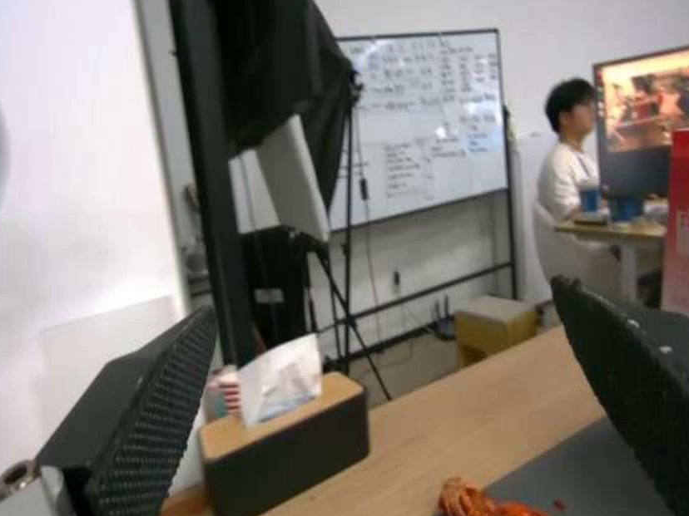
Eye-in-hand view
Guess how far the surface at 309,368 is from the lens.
Approximately 59.9 cm
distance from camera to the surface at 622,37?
Approximately 354.3 cm
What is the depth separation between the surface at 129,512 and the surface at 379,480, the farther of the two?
Approximately 47.4 cm
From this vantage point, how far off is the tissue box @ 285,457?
Approximately 53.4 cm
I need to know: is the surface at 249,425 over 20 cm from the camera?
Yes
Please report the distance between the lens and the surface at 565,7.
Approximately 331.0 cm
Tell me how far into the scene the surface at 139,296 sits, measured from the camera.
Approximately 55.7 cm
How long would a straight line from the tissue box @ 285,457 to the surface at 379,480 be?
Approximately 13.0 cm
